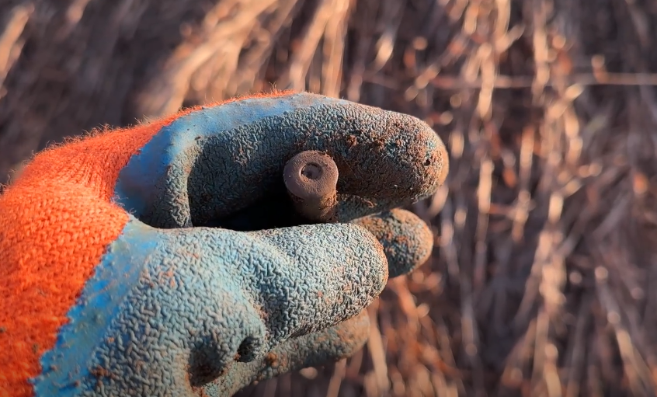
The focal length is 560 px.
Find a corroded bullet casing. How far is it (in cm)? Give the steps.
Pixel: (312, 185)
Opposite edges: (304, 151), (322, 222)
Apparent size = √((322 - 304)² + (222 - 151)²) = 73 px
Actual size ≈ 1.7 cm
Distance from the camera = focal length × actual size / apparent size = 560 × 1.7 / 73 = 13.0 cm
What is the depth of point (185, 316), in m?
0.104
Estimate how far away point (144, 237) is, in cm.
11.1
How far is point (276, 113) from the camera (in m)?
0.132
